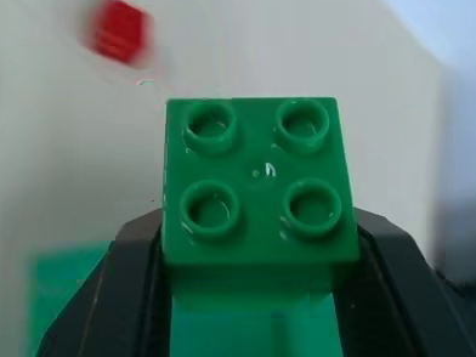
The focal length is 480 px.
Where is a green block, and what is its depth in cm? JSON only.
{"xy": [260, 225], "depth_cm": 7.6}
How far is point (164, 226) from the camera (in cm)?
7.6
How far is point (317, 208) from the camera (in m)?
0.078
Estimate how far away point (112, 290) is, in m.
0.065
